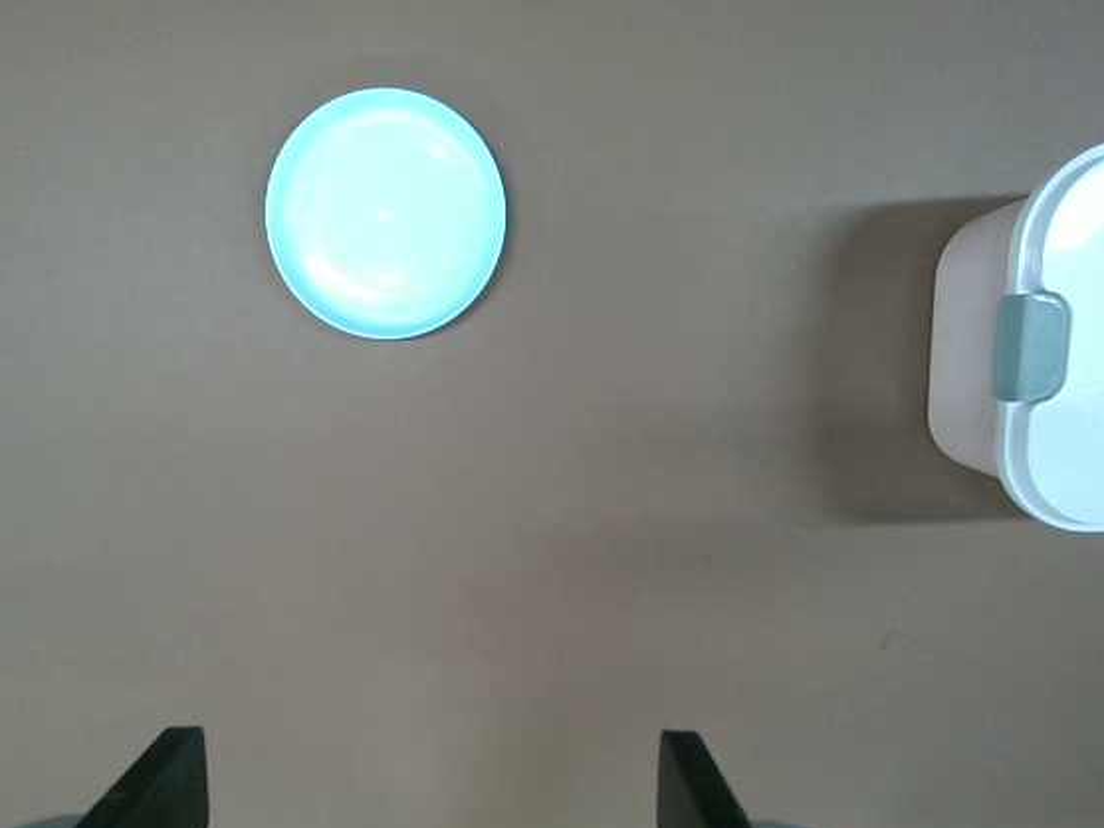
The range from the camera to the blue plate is 60 cm.
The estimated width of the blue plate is 19 cm.
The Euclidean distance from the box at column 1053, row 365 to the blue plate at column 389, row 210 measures 46 cm.
